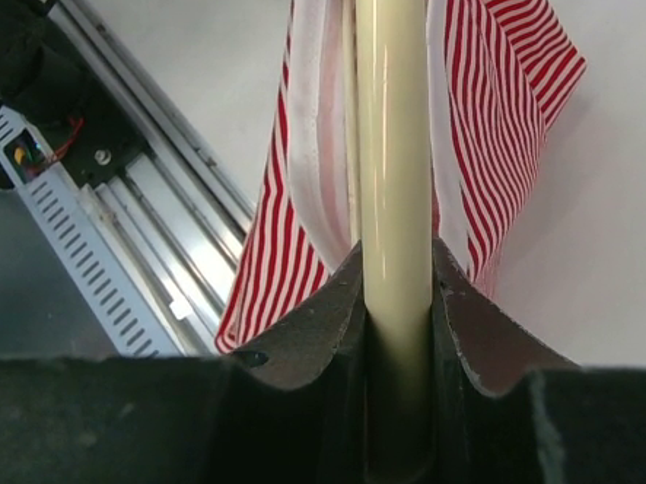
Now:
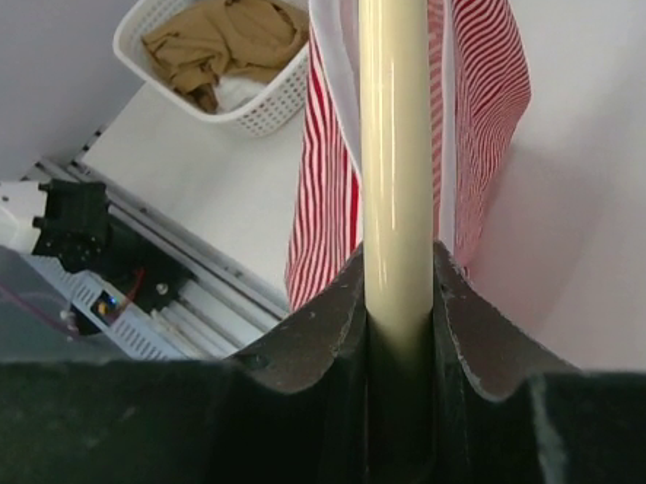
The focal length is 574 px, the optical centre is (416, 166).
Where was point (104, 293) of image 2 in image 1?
[25, 133]
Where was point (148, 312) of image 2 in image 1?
[78, 185]
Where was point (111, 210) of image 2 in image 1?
[54, 15]
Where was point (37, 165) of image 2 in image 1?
out of view
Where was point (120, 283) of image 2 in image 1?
[48, 130]
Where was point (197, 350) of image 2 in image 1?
[131, 255]
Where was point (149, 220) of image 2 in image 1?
[105, 50]
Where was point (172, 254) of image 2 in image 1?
[127, 109]
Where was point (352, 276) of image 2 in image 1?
on the gripper
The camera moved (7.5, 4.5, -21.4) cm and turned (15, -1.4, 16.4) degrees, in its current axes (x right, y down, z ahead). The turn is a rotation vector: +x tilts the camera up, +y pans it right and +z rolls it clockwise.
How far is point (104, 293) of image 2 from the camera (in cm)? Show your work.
In image 1: (25, 133)
Lens distortion: too large to triangulate
Depth by eye ≈ 73.0 cm
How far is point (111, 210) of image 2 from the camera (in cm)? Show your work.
In image 1: (54, 15)
Lens distortion: small
With the camera's turn undone = (54, 15) rotated by (-15, 1.4, -16.4) degrees = (71, 270)
Disparity in y = 270 - 210 = 60 px
Pixels from centre = 270 - 166 = 104 px
Depth = (focal length × move down - pixels from centre × move ahead) / disparity = (574 × 4.5 - 104 × (-21.4)) / 60 = (2583 - (-2225.6)) / 60 = 4808.6 / 60 = 80.1 cm
